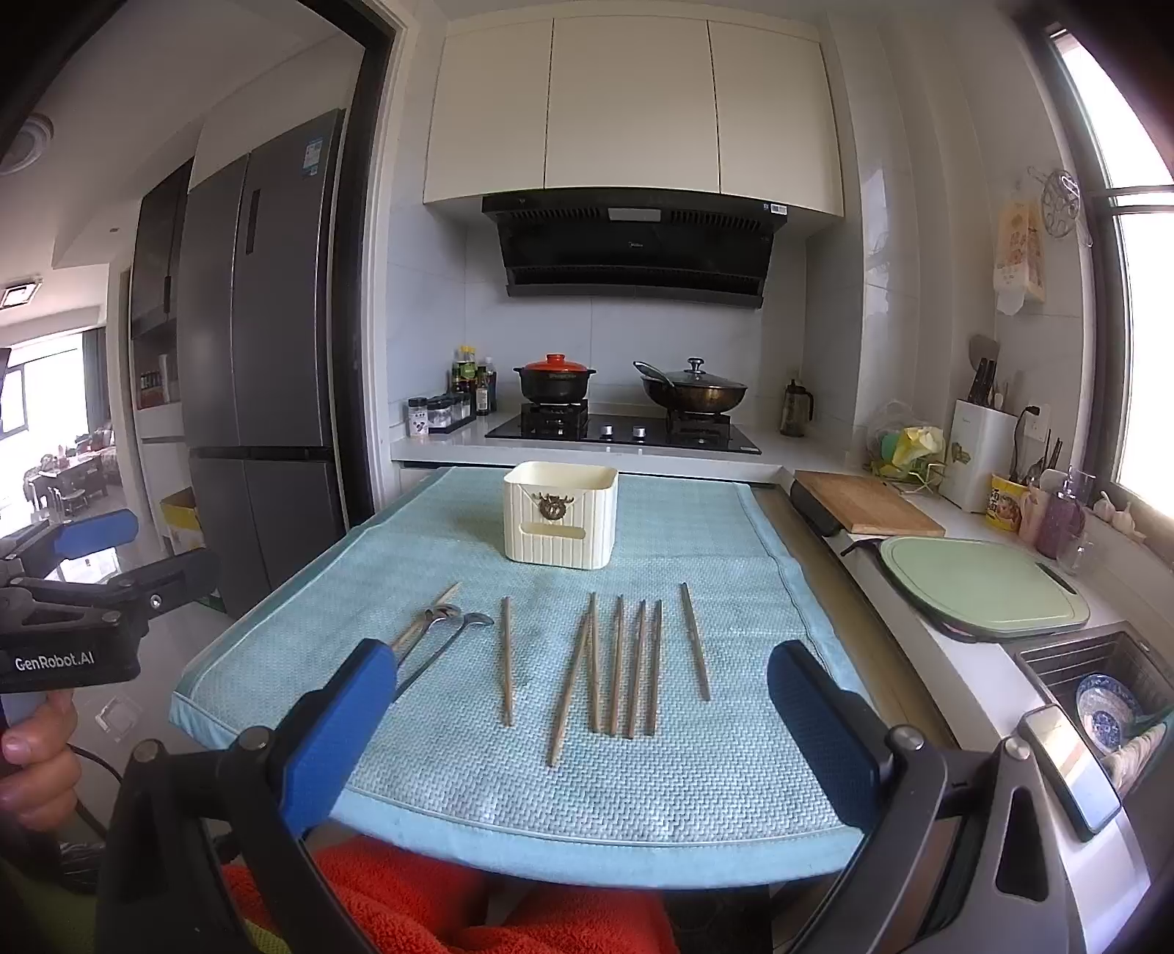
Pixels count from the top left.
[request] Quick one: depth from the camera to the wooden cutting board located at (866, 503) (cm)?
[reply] about 73.4 cm
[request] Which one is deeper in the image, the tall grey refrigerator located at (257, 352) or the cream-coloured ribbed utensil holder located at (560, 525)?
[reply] the tall grey refrigerator
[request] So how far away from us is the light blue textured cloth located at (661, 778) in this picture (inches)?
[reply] about 12.7 in
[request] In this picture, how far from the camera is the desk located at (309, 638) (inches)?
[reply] about 18.5 in
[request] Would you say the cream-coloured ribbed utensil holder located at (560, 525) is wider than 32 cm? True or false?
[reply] false
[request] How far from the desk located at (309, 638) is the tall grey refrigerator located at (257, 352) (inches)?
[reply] about 43.5 in
